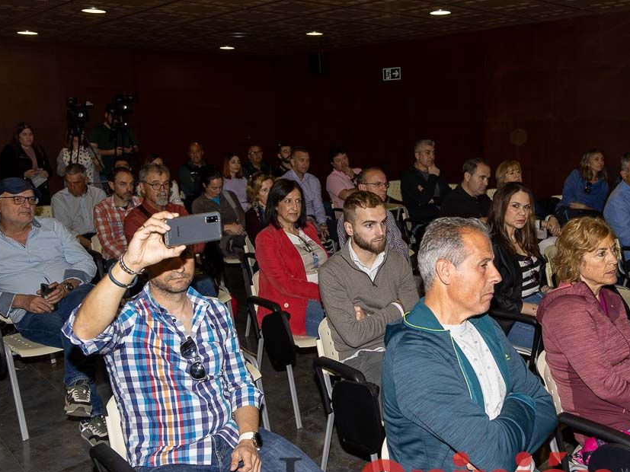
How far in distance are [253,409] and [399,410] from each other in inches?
28.0

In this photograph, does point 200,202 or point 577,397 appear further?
point 200,202

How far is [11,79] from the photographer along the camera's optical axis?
909 cm

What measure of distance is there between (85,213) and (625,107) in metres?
6.42

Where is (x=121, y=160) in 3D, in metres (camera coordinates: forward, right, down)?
(7.41, -2.39, -0.94)

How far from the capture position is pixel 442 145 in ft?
30.5

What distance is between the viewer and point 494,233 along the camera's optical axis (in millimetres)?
3439

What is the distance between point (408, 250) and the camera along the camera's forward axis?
4.49m

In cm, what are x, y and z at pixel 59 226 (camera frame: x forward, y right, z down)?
(389, -164, -6)

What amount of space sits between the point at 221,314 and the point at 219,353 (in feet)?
0.48

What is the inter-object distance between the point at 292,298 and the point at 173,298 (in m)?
1.52

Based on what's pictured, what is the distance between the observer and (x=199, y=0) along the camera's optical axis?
6.00 m

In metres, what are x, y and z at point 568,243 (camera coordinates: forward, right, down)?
(2.35, 1.06, 0.03)

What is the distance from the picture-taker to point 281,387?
3.96 m

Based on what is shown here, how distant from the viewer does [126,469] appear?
70.0 inches

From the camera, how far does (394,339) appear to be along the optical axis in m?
1.68

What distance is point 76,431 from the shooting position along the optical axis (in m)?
3.49

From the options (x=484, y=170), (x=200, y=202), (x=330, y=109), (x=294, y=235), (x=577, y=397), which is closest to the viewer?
(x=577, y=397)

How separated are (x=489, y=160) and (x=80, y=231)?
5.83 m

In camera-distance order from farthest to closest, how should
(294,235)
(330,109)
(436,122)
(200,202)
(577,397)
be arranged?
(330,109)
(436,122)
(200,202)
(294,235)
(577,397)

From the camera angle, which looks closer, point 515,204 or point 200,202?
point 515,204

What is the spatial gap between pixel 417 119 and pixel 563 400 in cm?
792

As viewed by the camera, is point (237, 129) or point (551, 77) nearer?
point (551, 77)
